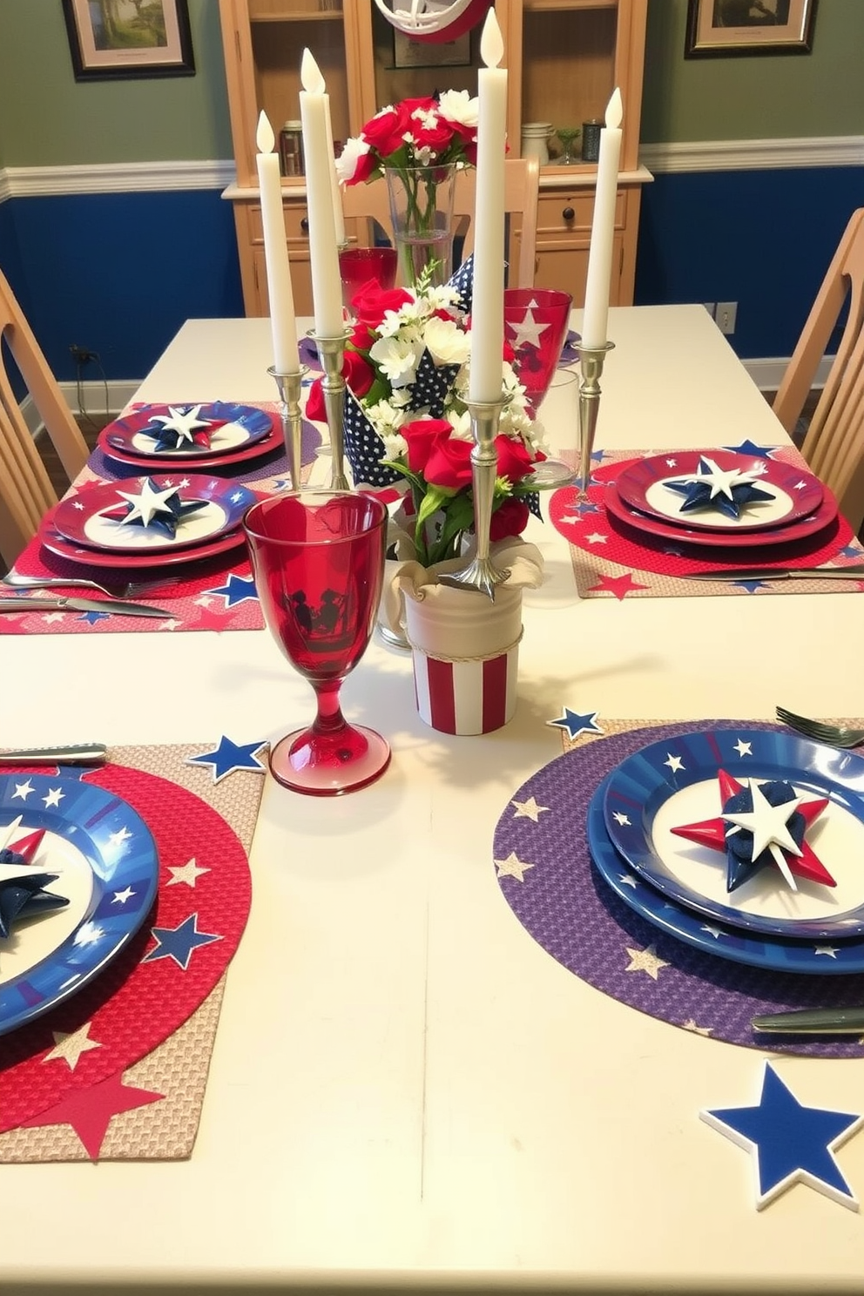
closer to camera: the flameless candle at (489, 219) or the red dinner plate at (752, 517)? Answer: the flameless candle
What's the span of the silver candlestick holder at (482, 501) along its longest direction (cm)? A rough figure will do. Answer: approximately 13 centimetres
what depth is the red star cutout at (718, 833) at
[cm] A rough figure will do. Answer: approximately 113 centimetres
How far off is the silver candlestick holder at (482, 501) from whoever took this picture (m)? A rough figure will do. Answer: approximately 1.19 metres
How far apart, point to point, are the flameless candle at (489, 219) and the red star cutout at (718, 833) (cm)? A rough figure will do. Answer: approximately 43 centimetres
